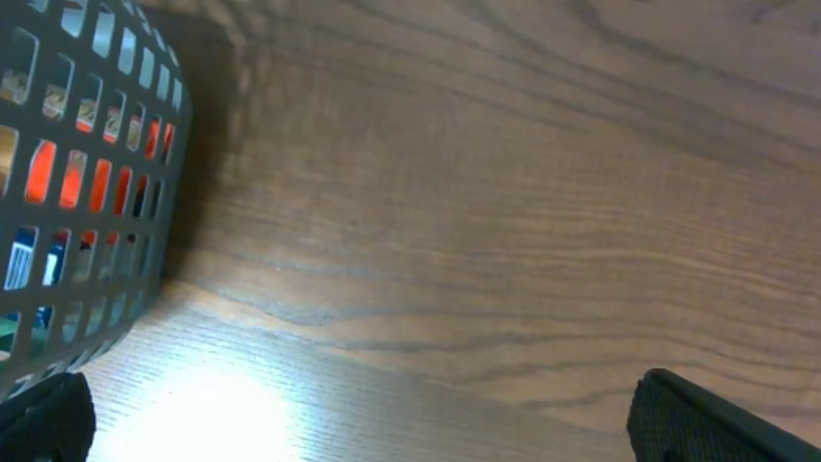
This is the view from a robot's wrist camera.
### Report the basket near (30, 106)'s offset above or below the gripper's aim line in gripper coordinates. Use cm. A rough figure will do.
3 centimetres up

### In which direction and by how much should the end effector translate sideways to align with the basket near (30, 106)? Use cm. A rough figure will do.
13 centimetres left

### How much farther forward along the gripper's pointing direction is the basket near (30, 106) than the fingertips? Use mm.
120 millimetres

